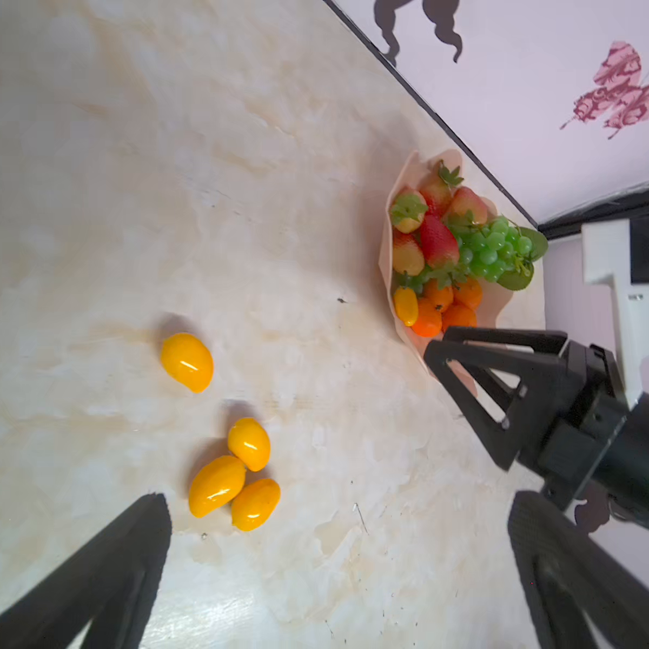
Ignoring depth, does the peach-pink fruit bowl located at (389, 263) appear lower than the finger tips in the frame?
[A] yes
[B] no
[B]
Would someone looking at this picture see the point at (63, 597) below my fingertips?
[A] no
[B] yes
[B]
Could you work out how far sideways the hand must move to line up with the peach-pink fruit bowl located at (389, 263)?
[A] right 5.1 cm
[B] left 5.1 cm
[A]
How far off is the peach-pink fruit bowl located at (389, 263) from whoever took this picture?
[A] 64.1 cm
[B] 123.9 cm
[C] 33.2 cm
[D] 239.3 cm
[C]
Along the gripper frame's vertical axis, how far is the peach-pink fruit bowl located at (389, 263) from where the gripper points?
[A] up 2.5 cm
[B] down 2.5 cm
[B]
